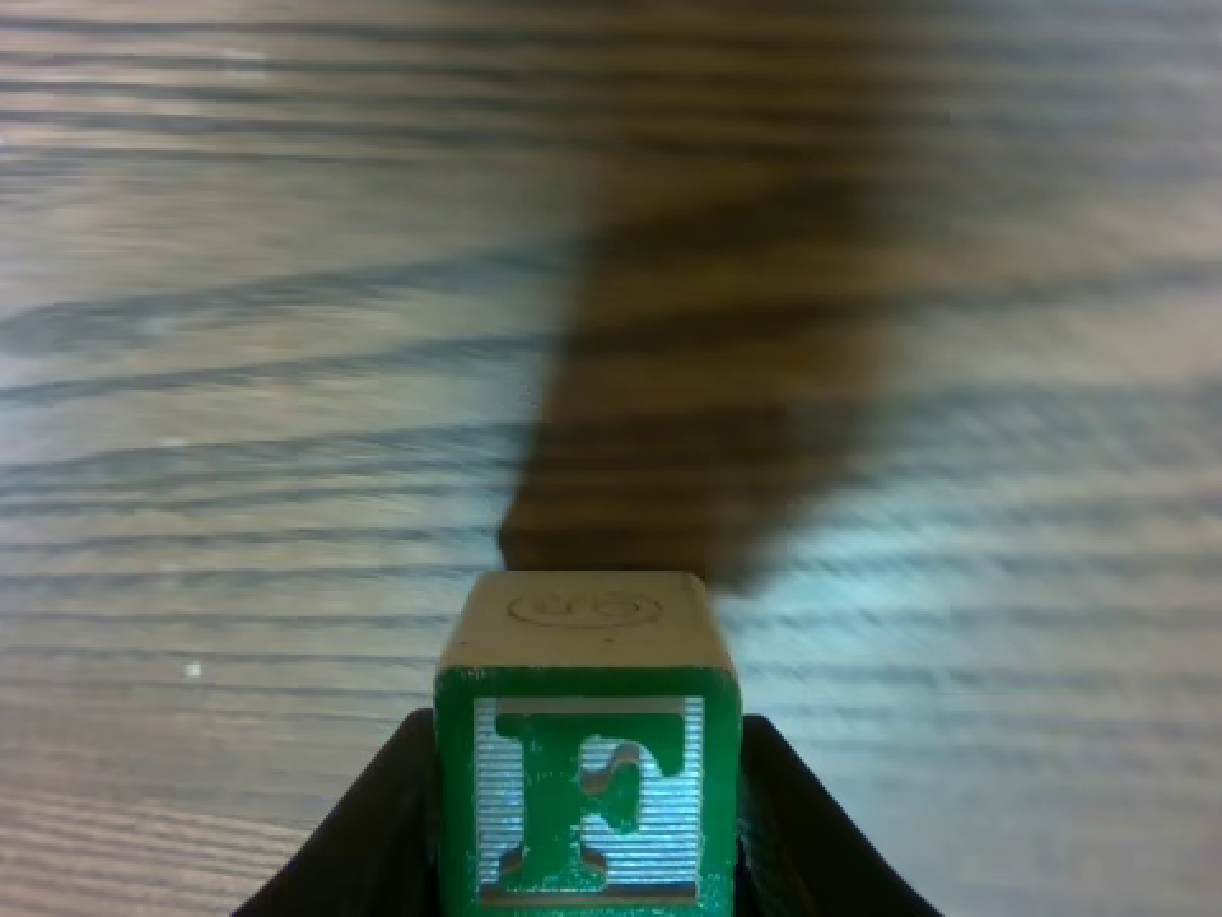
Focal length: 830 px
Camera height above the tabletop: 0.088 m
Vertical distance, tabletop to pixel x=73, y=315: 0.000 m
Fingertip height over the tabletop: 0.025 m
